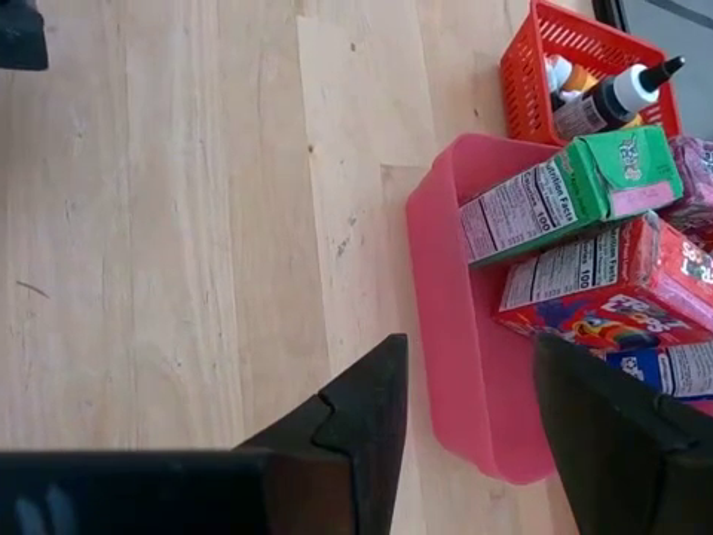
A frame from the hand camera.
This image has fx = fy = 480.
- In a straight line, is the red box at [623, 290] within 8cm of where the gripper's fingertips are?
= nope
- Is the green cardboard food box at [609, 179] positioned on the left of my jaws?
= nope
- Pretend the robot grabs the pink tray at [477, 355] and brings it to the red box at [623, 290]. Does the gripper carry it left or right in the frame?
= right
- Hey, if I nudge the gripper 19cm forward, are the fingertips going to end up short of the green cardboard food box at [609, 179]?
= nope
